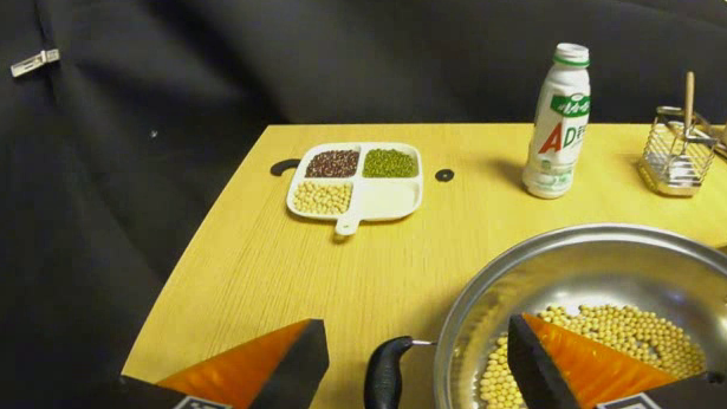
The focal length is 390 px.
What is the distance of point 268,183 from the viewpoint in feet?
1.614

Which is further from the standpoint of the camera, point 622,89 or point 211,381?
point 622,89

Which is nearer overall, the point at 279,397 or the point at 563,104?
the point at 279,397

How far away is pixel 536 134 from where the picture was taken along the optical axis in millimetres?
402

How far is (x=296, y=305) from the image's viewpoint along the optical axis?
332 mm

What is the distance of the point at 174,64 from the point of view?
0.551 m

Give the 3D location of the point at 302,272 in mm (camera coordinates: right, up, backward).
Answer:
(-61, -77, -366)

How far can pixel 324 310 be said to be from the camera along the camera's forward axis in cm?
32.8

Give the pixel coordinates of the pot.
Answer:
[620,346]

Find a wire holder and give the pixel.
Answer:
(680, 149)

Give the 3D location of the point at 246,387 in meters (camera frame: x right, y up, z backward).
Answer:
(-0.039, -0.068, -0.106)

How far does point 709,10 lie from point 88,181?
1.352m

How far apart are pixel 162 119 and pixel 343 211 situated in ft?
1.418

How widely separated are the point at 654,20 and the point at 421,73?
504mm

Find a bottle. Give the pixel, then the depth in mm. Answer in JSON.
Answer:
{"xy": [559, 122], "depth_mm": 364}

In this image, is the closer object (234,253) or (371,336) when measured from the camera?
(371,336)

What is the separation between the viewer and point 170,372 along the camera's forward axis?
0.865 ft

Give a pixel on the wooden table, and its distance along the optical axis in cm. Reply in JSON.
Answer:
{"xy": [318, 274], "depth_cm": 36.3}

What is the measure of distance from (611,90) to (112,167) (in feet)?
3.229

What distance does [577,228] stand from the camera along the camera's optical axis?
0.882ft

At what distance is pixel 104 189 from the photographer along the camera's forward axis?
618mm
